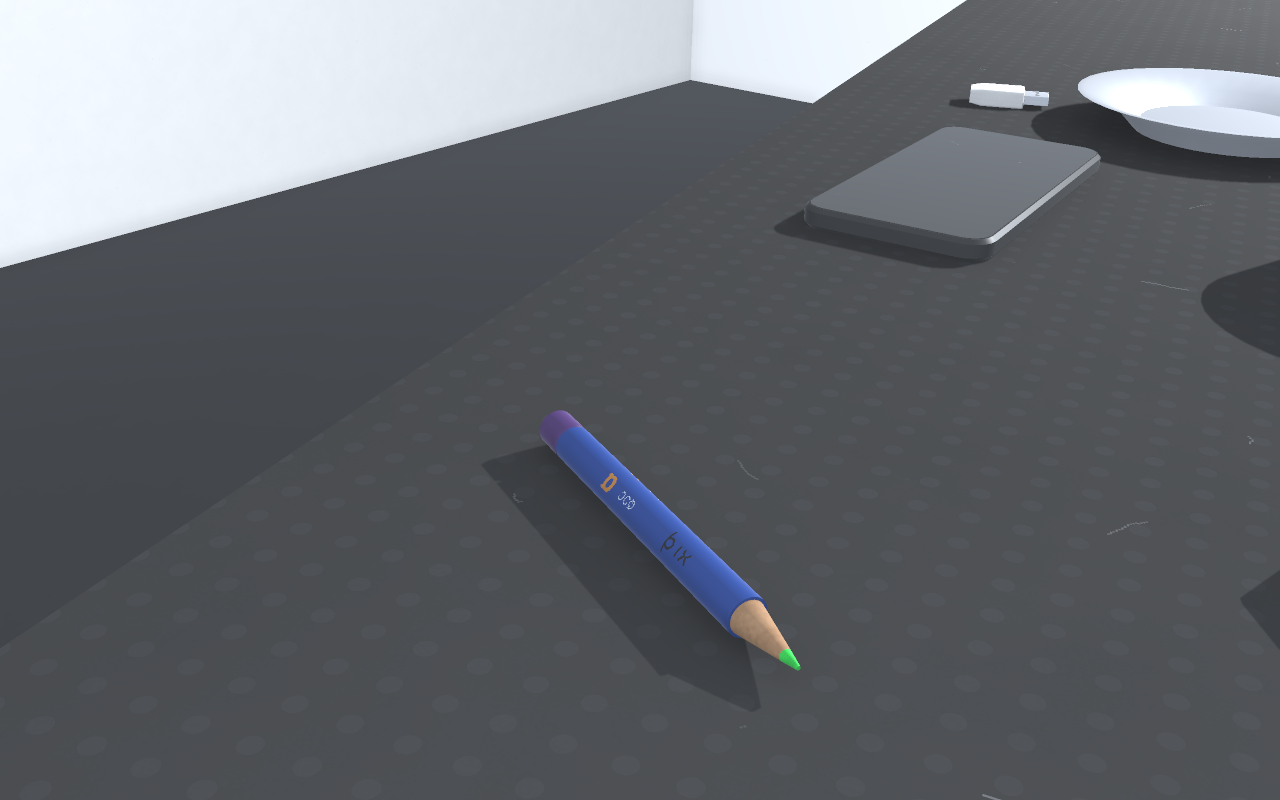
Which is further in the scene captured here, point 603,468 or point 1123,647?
point 603,468

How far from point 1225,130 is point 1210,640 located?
16.63 inches

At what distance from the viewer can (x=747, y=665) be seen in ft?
0.799

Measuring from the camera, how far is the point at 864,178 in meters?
0.505

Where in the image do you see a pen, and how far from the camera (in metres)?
(666, 537), 0.268 metres

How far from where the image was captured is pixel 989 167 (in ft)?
1.715

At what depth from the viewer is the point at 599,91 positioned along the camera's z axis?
445.5 cm

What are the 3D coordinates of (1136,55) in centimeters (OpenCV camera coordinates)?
(30.0, -20.8, 78.0)

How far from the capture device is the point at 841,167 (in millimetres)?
547

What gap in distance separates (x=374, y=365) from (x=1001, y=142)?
2.079m

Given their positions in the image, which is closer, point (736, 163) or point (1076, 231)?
point (1076, 231)

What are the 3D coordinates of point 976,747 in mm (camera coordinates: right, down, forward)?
(59, 61, 225)

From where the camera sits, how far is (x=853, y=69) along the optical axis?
4.424 metres

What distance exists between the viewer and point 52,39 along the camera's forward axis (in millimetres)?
2888

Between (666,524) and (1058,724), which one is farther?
(666,524)

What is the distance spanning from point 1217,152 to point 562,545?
43.2 cm

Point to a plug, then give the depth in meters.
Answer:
(1006, 96), 0.647 meters

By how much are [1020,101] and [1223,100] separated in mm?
103

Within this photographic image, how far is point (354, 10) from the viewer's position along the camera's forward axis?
3.526 metres
